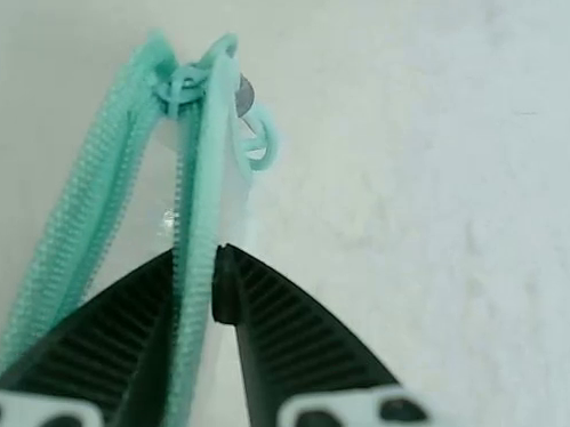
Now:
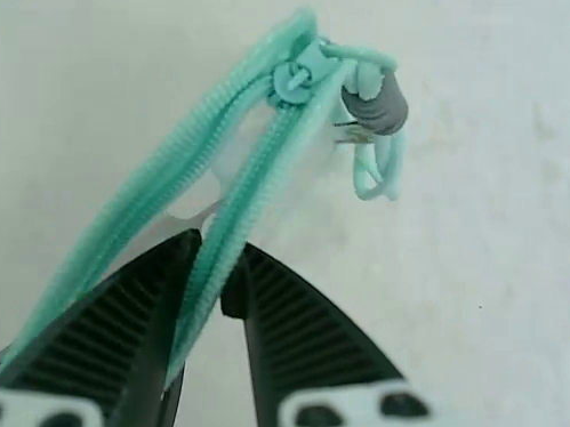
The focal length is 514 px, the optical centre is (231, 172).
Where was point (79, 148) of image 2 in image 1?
out of view
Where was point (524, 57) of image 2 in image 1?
[461, 158]
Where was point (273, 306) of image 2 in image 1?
on the gripper
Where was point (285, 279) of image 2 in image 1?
on the gripper
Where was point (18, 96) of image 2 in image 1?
out of view
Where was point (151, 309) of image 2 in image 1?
on the gripper
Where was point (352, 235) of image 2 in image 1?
hidden
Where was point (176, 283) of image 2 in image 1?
on the gripper
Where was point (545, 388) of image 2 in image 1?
out of view
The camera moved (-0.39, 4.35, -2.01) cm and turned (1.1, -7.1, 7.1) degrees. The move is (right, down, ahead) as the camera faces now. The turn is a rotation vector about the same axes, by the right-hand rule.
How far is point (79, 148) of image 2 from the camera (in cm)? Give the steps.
Match in image 1: out of view, so can't triangulate
Depth ≈ 34.1 cm
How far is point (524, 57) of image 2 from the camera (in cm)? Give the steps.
Match in image 1: (461, 158)
Lens distortion: small
Corrected for the turn = (461, 158) rotated by (-1.1, 7.1, -7.1) degrees = (539, 133)
Disparity in y = 133 - 57 = 76 px
Pixels from centre = 133 - 172 = -39 px
Depth = (focal length · move down - pixels from centre · move ahead) / disparity = (514 · 4.35 - (-39) · (-2.01)) / 76 = (2235.9 - 78.39) / 76 = 2157.51 / 76 = 28.4 cm
